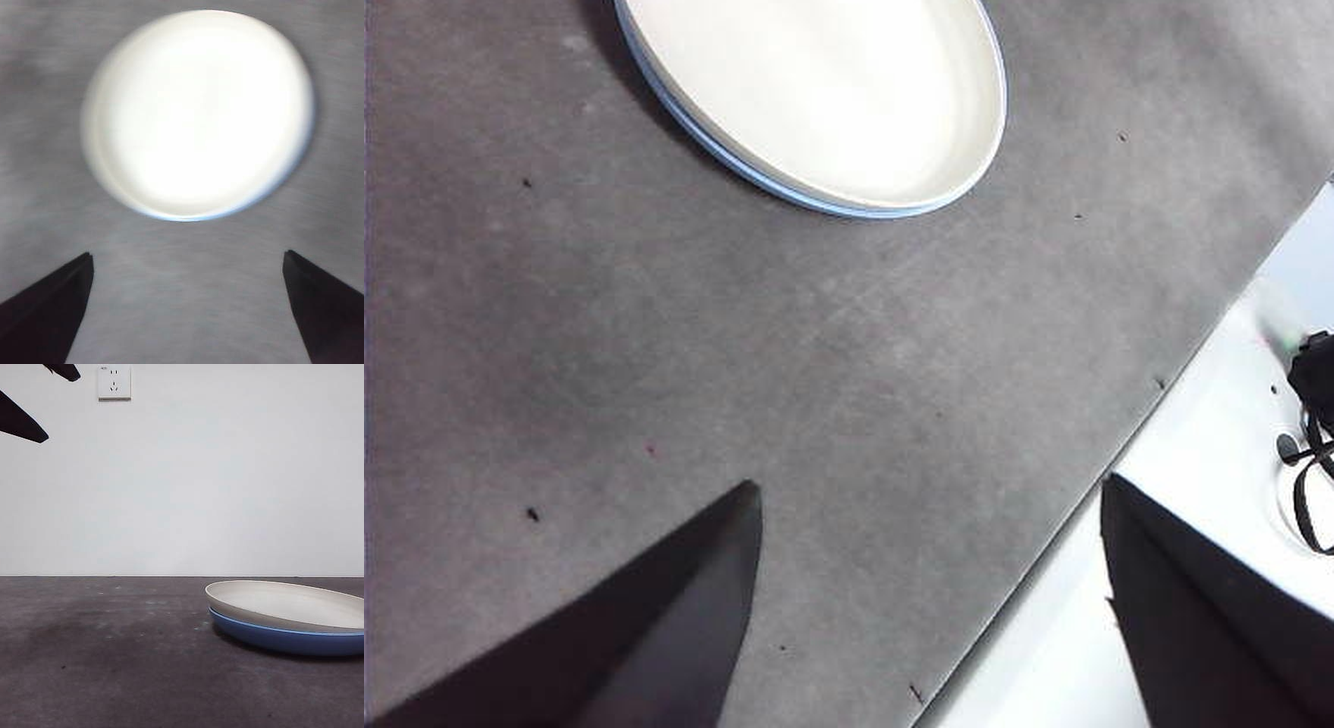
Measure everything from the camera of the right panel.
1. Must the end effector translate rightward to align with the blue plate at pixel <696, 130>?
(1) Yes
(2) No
2
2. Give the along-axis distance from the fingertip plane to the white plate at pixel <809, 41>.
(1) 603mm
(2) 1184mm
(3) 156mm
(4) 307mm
4
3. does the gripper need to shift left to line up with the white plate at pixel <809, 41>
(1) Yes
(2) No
1
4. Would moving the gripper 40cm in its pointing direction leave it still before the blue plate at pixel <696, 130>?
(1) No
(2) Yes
1
